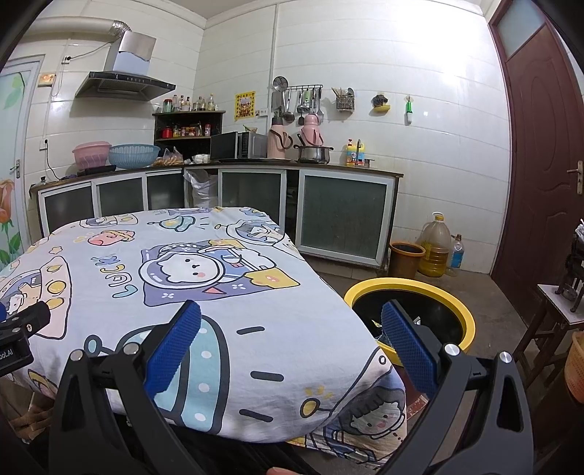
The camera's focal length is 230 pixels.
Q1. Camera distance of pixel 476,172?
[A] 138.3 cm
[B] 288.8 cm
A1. [A] 138.3 cm

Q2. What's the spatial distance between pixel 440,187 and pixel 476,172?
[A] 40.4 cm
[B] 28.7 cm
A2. [A] 40.4 cm

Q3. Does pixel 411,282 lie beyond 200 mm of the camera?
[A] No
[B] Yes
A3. [B] Yes

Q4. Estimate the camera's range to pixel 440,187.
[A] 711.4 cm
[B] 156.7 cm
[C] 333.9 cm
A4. [B] 156.7 cm

